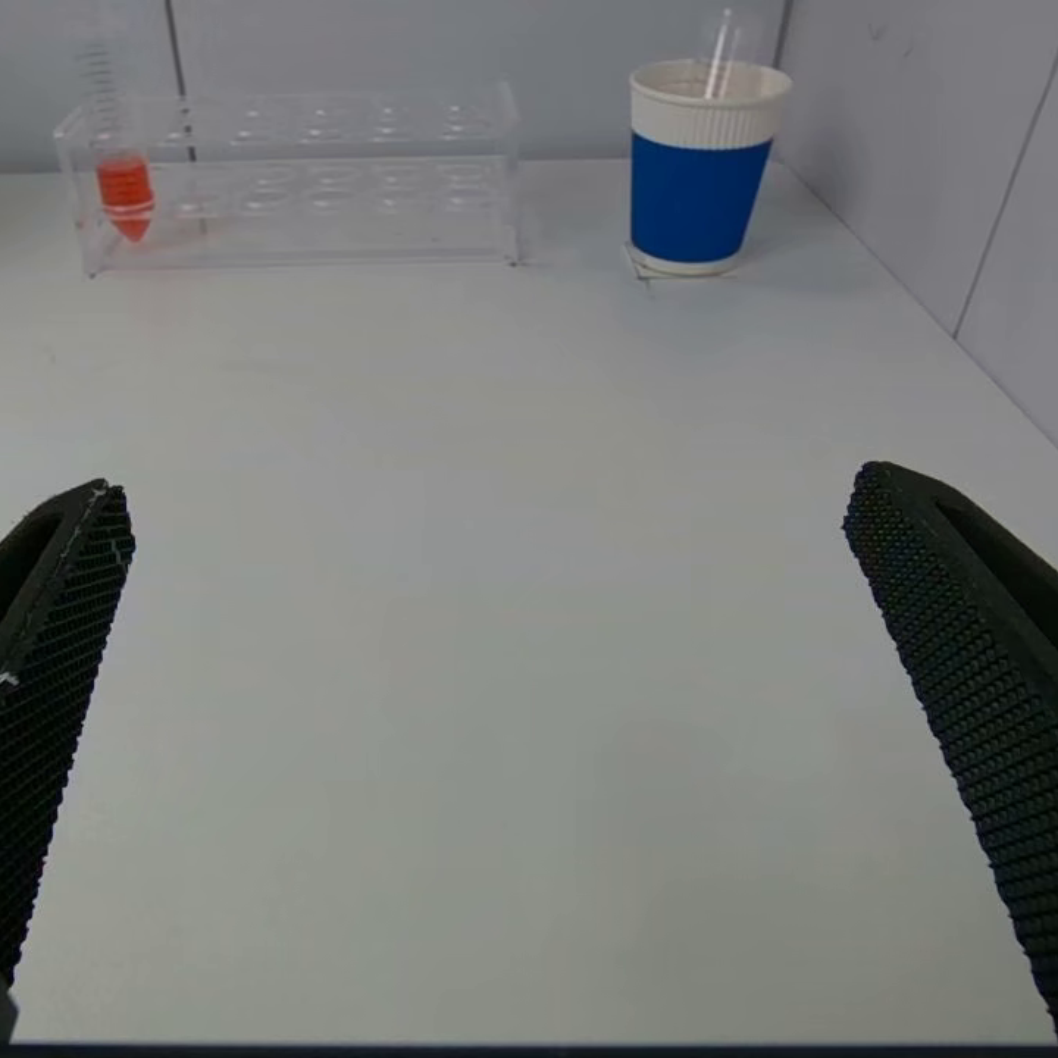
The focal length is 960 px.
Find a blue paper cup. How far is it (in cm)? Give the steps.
Location: (698, 137)
Opposite edges: (711, 99), (711, 274)
Span in the image = 274 − 99 = 175 px
Actual span ≈ 8.8 cm
Distance = focal length × actual span ÷ span in the image = 960 × 8.8 ÷ 175 = 48.3 cm
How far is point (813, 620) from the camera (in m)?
0.304
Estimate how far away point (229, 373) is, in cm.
43.4
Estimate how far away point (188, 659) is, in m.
0.297
